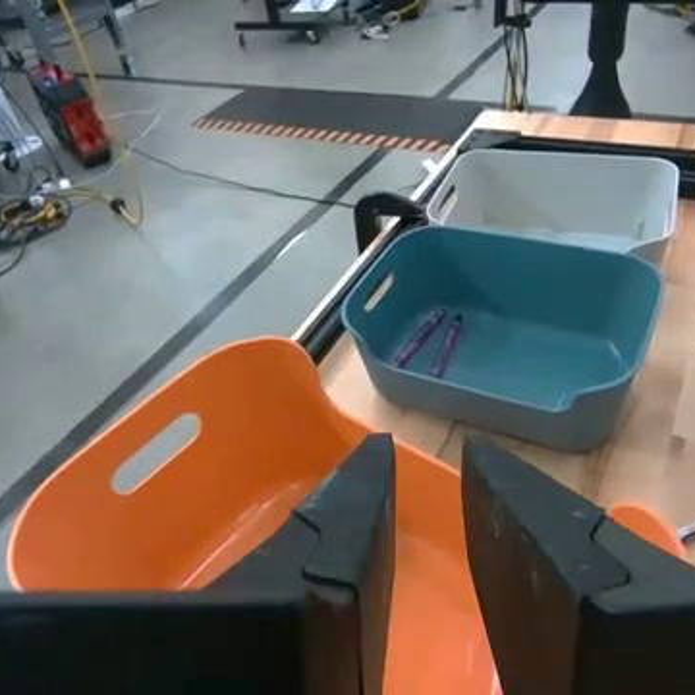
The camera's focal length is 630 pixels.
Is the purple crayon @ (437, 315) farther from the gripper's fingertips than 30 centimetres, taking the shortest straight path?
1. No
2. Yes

2

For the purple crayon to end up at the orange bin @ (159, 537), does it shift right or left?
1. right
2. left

2

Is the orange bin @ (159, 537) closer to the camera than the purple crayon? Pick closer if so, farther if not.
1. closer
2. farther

1

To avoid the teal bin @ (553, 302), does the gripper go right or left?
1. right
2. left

2

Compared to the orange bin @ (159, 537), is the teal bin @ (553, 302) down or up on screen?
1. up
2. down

1

